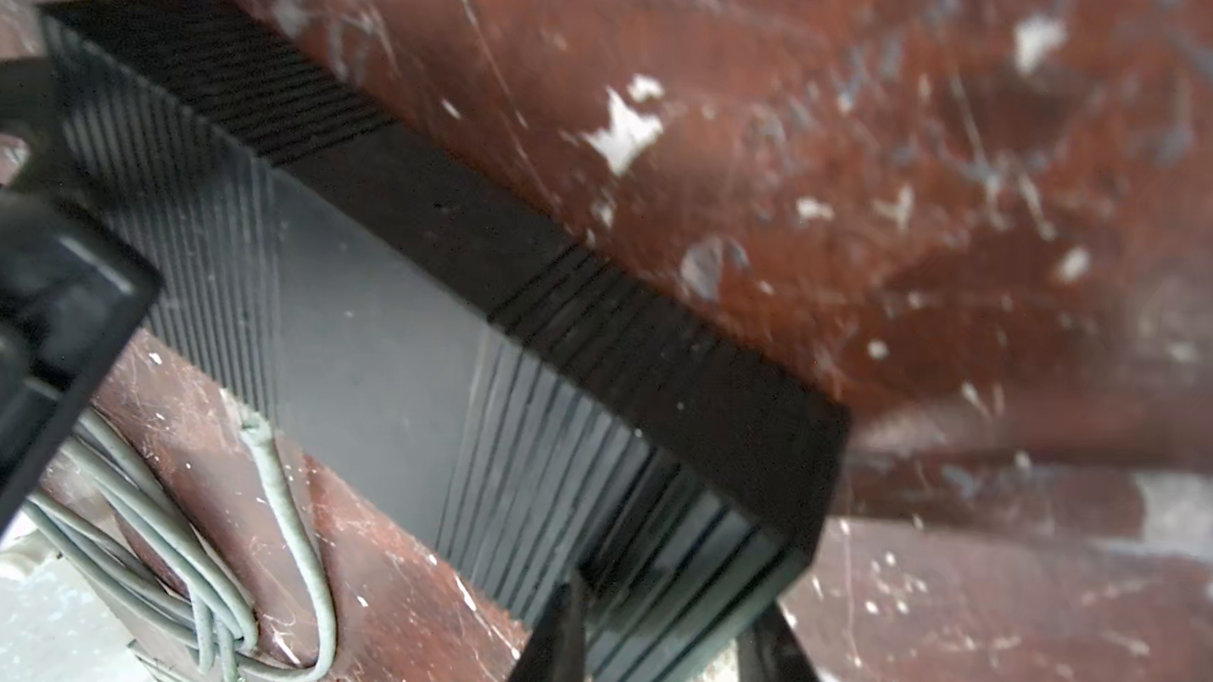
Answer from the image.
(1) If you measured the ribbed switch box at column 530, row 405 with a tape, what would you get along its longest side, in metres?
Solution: 0.137 metres, roughly.
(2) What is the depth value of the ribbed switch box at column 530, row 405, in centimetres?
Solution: Its depth is about 8.0 centimetres.
